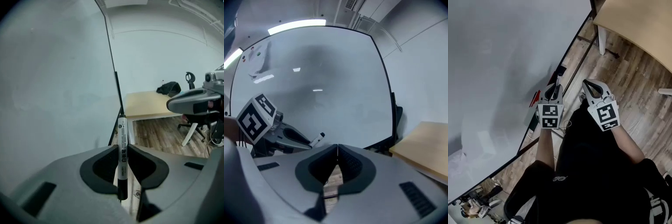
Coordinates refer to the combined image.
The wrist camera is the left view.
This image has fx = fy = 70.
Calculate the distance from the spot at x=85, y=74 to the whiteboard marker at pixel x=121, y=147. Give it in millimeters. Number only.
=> 208
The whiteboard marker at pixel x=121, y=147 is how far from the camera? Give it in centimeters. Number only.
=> 10.6
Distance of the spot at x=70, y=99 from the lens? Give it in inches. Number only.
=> 5.1
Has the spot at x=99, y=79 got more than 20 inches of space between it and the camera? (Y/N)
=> N
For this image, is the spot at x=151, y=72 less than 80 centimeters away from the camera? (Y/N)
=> N
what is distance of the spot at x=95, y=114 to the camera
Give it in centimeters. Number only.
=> 21.9
